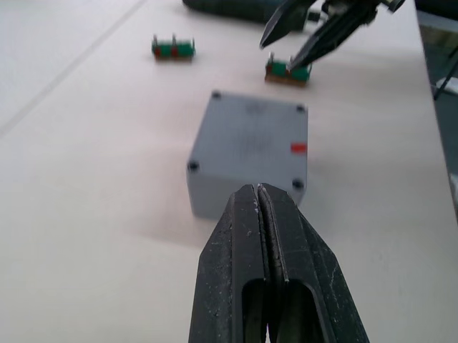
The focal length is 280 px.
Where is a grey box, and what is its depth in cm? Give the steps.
Pixel: (252, 139)
Opposite edges: (191, 151), (305, 168)
Apparent size = √((305 - 191)² + (168 - 151)²) = 115 px
Physical size ≈ 7.1 cm
Depth = focal length × physical size / apparent size = 280 × 7.1 / 115 = 17.3 cm
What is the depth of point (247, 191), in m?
0.09
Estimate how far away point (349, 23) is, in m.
0.21
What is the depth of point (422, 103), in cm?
31.9
